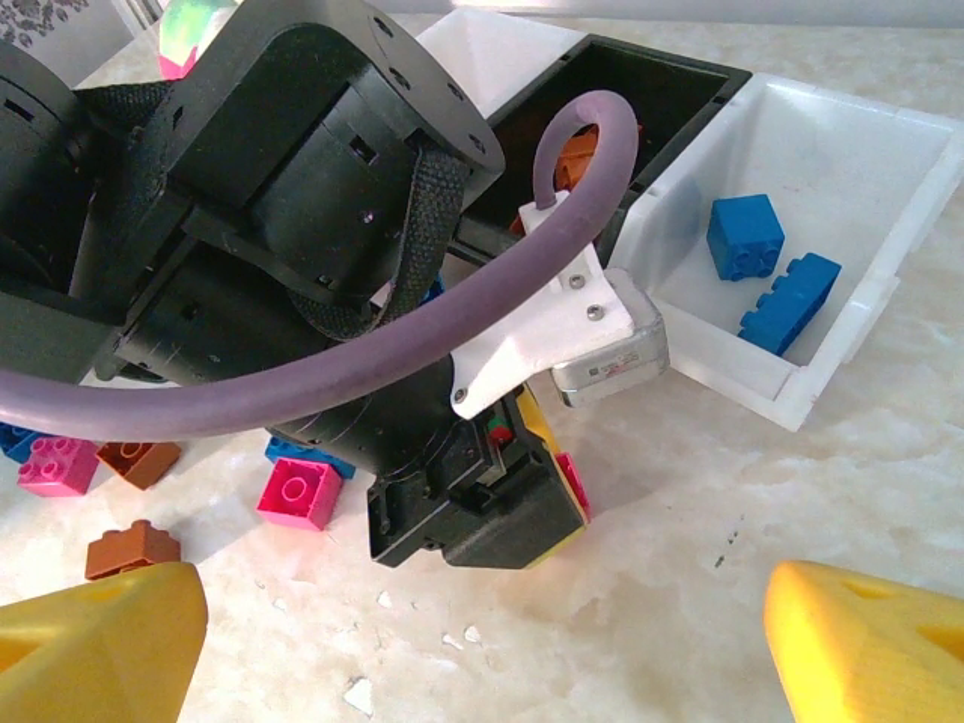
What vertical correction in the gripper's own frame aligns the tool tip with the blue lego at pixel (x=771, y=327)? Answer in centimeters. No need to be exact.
down 4 centimeters

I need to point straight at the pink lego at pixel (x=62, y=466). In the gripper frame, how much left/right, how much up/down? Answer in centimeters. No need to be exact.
left 25 centimeters, down 13 centimeters

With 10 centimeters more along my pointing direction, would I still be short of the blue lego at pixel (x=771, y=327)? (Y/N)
Y

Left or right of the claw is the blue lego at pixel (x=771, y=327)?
right

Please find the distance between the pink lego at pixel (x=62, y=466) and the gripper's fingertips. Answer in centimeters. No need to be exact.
approximately 36 centimeters

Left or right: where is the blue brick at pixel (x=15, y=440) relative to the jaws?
left

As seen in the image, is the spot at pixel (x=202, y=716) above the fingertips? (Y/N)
N

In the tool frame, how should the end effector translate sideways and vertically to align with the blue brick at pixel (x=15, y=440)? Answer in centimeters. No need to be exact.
left 30 centimeters, down 13 centimeters

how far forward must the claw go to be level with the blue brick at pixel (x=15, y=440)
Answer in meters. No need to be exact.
approximately 0.25 meters

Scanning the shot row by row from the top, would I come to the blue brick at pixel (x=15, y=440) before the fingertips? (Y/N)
Y

